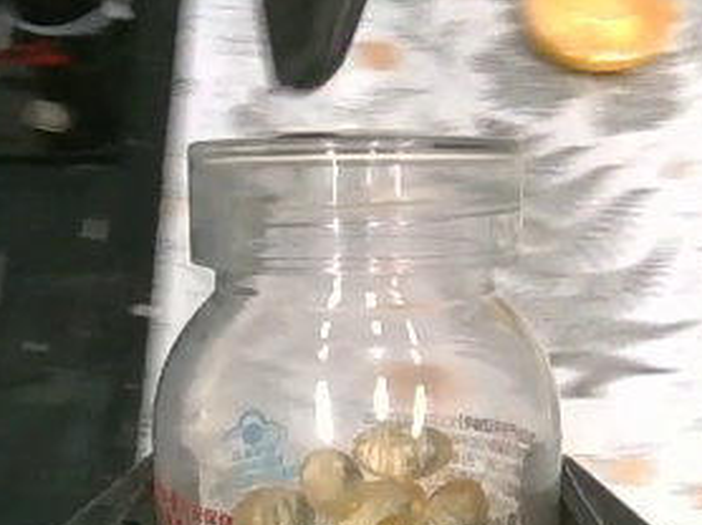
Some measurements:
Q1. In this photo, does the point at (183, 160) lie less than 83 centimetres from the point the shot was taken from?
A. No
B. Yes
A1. B

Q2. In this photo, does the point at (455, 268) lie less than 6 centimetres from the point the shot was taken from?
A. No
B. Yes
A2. A

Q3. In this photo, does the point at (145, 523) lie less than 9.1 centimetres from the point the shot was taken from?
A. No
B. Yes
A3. A

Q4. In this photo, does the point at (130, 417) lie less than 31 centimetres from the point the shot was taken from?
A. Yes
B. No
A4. B

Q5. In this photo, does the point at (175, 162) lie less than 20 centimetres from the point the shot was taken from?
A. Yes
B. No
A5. B

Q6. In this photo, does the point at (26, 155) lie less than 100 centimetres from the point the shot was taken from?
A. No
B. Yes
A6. B

